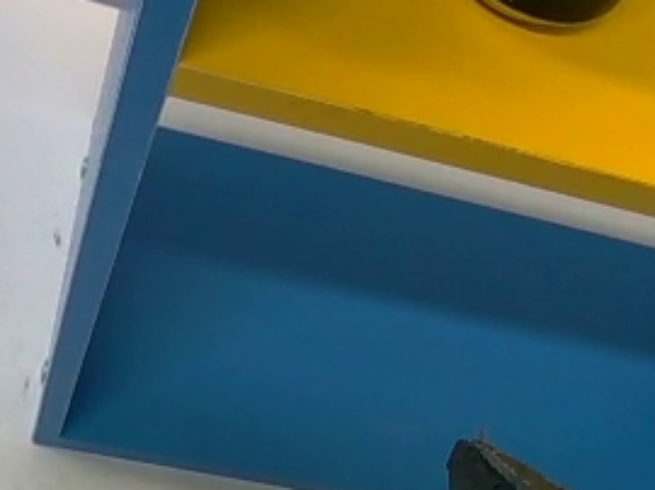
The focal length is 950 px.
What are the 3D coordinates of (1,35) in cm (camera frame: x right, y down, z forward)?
(-19.3, -12.5, 55.8)

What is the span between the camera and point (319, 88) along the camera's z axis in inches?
9.53

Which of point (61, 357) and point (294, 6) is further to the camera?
point (61, 357)

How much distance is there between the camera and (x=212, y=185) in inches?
21.23

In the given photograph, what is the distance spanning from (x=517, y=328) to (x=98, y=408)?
251mm

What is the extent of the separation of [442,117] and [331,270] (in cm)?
29.2

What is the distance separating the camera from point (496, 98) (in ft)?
0.86

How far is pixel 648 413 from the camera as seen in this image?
22.33 inches

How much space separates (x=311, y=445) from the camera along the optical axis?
48.0cm

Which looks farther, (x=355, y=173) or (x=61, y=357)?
(x=355, y=173)

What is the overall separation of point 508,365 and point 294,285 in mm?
131

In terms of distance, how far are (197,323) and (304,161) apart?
133mm

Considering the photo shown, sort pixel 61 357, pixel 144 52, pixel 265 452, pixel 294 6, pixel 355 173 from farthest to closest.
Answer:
pixel 355 173 → pixel 265 452 → pixel 61 357 → pixel 294 6 → pixel 144 52

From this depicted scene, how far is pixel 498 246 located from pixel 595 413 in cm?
11.4

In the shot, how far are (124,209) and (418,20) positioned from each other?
100 millimetres

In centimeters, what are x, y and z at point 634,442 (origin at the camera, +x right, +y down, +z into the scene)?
(17.3, 11.3, 55.3)

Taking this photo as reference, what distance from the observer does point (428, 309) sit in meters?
0.55

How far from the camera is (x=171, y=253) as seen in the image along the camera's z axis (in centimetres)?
50.7

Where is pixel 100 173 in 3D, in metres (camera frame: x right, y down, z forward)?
(-0.065, -0.020, 0.269)

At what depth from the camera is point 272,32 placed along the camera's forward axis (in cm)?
24.6

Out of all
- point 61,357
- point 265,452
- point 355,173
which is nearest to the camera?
point 61,357

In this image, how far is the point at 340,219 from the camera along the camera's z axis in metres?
0.56

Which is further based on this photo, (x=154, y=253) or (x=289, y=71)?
(x=154, y=253)
